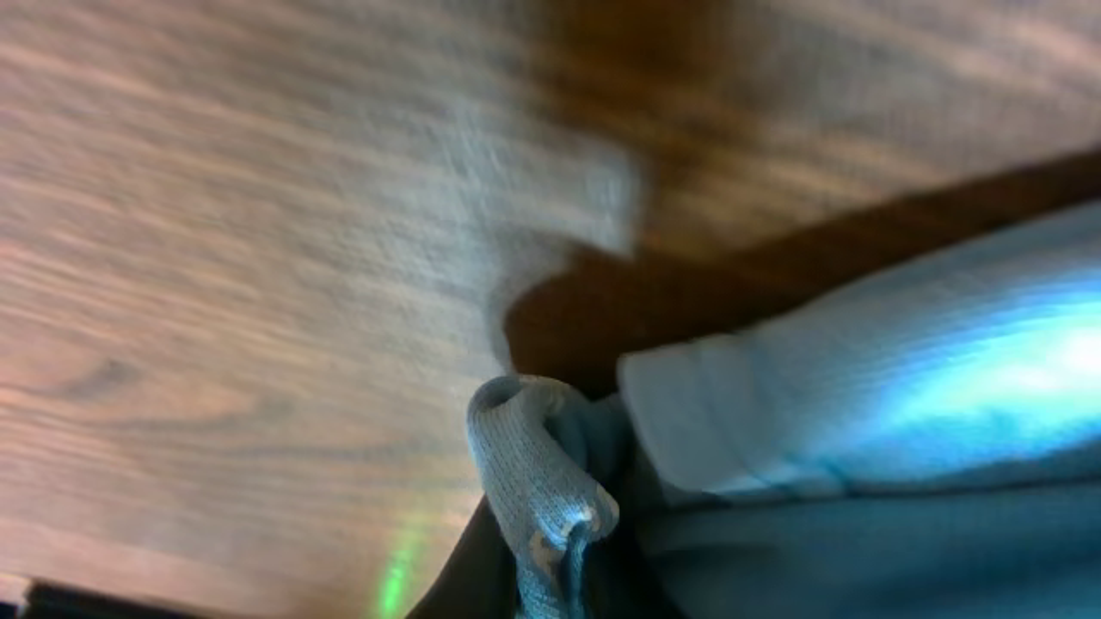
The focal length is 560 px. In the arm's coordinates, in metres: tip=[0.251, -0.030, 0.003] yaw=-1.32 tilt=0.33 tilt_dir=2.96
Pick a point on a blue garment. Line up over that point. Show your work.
Blue garment: at (862, 482)
Spot straight below the gripper: (559, 436)
Offset right in the picture: about 0.043 m
Offset up in the picture: about 0.023 m (as if seen from straight overhead; perspective puts the point's pixel below the landing spot)
Picture right, in the arm's axes = (cos(yaw), sin(yaw)) = (cos(-1.32), sin(-1.32)) = (0.248, -0.969)
Picture up, in the arm's axes = (-sin(yaw), cos(yaw)) = (0.969, 0.248)
Move = offset right * picture right + offset up * picture up = 0.043 * (0.248, -0.969) + 0.023 * (0.969, 0.248) = (0.033, -0.036) m
Target = tip + move = (0.251, -0.030) + (0.033, -0.036) = (0.284, -0.066) m
Length of the move = sqrt(0.033^2 + (-0.036)^2) = 0.049 m
Lined up already (within 0.02 m)? 0.049 >= 0.02, so no
